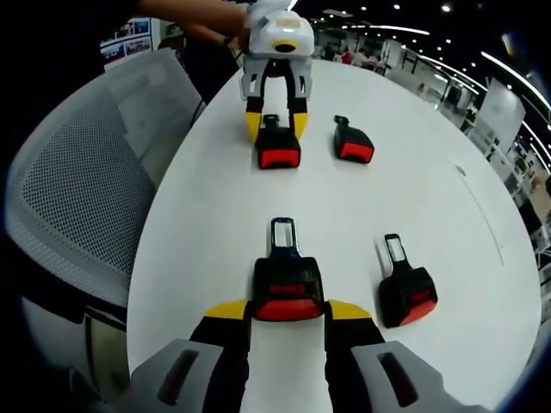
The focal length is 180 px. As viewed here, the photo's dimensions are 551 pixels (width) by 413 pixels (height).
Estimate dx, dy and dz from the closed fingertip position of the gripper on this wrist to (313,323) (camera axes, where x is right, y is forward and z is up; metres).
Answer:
(0.022, 0.001, -0.026)

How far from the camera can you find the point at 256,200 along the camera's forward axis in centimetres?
19.5

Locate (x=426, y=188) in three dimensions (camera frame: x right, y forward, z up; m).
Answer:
(0.236, 0.226, 0.040)

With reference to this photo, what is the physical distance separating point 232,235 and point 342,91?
0.572m

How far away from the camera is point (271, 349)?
11.3 centimetres

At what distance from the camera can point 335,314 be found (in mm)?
85

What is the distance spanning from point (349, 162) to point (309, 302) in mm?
204

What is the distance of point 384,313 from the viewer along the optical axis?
124mm

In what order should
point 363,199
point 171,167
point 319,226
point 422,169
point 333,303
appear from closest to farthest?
point 333,303, point 319,226, point 363,199, point 171,167, point 422,169

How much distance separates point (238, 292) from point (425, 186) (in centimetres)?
30.8

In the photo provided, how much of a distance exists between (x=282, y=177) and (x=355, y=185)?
0.305ft

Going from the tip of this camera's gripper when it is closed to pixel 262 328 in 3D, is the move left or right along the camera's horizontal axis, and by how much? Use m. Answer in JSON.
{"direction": "left", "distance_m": 0.019}

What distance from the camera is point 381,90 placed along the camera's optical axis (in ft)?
1.992

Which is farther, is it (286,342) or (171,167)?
(171,167)

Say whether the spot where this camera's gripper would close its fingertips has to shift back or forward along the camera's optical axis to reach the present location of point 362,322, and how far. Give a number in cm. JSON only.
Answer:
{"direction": "back", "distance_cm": 5.3}

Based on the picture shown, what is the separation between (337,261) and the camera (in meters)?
0.158

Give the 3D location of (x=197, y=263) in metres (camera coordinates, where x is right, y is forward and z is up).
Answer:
(-0.077, 0.150, -0.046)

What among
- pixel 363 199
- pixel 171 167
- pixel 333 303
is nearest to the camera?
pixel 333 303

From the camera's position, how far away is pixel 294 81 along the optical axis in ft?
0.666

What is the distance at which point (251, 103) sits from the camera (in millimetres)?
209

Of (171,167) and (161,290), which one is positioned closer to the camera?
(161,290)

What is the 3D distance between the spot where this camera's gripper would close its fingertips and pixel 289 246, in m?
0.045

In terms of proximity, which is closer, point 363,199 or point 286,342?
point 286,342

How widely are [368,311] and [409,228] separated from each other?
4.52 inches

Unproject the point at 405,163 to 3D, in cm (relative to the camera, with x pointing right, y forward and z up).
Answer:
(22.0, 25.9, 8.9)

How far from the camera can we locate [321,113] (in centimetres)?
34.0

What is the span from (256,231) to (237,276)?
1.85 inches
